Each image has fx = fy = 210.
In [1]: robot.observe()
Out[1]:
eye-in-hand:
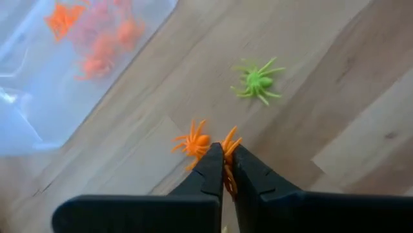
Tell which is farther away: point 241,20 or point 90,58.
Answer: point 90,58
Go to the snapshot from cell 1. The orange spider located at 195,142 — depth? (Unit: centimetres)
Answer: 14.2
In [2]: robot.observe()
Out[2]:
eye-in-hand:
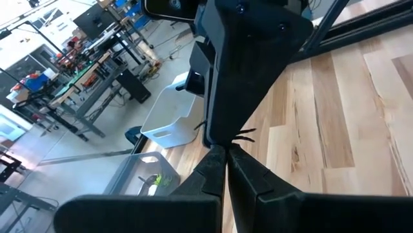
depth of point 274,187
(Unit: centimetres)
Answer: 6.3
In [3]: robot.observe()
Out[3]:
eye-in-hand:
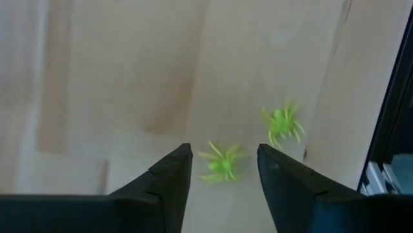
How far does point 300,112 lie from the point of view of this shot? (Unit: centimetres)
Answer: 15.5
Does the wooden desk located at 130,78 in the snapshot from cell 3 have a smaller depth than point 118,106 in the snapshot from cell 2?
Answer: yep
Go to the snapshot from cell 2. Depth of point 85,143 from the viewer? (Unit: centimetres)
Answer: 372.9
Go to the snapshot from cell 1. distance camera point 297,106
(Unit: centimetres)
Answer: 13.1
